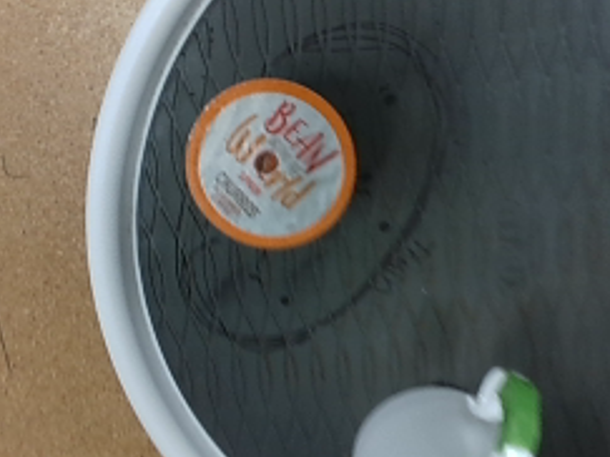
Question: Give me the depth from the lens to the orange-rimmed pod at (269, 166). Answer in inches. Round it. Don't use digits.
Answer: Nine inches.

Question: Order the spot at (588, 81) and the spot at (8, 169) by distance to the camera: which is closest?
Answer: The spot at (588, 81).

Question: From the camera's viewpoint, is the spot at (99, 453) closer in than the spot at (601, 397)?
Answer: No.

